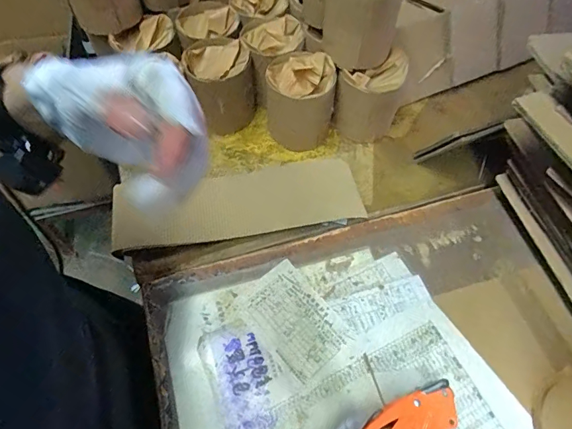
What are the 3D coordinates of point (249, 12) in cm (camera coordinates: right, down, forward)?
(-6.8, -37.9, 76.3)

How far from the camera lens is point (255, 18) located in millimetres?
749

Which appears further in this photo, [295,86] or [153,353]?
[295,86]

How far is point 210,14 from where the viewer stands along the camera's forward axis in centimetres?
74.3

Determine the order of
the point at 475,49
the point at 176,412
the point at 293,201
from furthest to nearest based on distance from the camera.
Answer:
1. the point at 475,49
2. the point at 293,201
3. the point at 176,412

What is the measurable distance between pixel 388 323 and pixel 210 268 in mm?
251

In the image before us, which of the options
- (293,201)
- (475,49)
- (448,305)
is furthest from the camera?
(475,49)

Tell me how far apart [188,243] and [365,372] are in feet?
0.98

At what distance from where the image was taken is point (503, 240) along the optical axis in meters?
0.60

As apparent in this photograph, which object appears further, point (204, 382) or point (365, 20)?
point (365, 20)

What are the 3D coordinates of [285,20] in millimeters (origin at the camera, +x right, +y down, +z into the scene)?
(-2, -342, 718)

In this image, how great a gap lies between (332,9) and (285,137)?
0.740ft

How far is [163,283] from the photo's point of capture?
0.55 meters

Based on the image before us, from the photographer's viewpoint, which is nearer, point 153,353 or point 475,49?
point 153,353

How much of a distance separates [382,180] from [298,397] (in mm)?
358

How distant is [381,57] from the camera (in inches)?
25.97

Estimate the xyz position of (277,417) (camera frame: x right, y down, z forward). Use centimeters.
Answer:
(-1.0, 23.6, 47.3)

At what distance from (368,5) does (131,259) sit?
48.2 centimetres

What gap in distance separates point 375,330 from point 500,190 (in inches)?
11.82

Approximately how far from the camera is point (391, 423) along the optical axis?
42.1 centimetres

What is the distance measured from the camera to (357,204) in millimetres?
624

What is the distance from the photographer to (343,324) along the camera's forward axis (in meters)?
0.53

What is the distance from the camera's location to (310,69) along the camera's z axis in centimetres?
62.8
